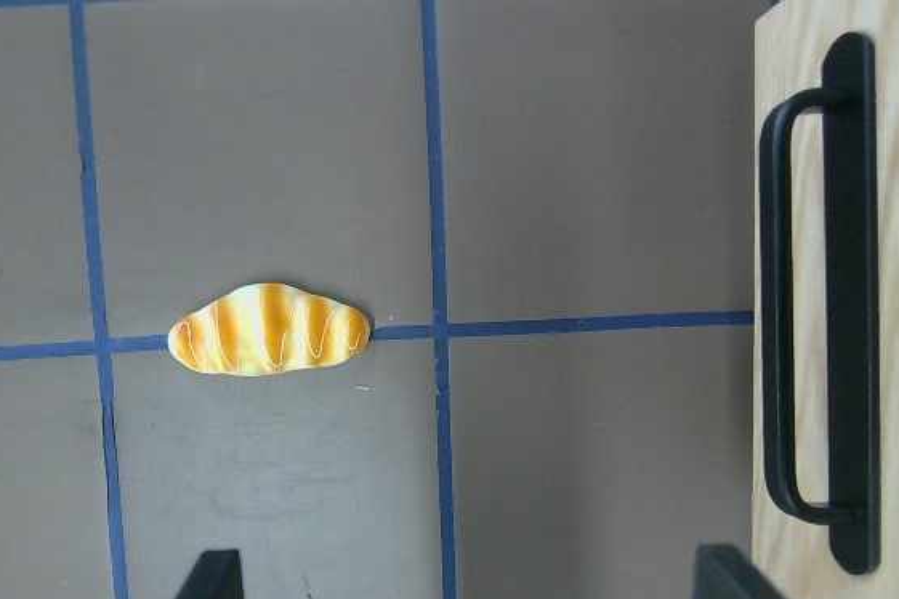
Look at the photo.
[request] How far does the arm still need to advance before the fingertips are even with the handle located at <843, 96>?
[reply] 0.180 metres.
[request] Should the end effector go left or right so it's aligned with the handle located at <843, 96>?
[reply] Right.
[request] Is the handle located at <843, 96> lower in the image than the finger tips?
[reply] No.
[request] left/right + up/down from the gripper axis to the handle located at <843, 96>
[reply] 0.161 metres to the right, 0.122 metres up.
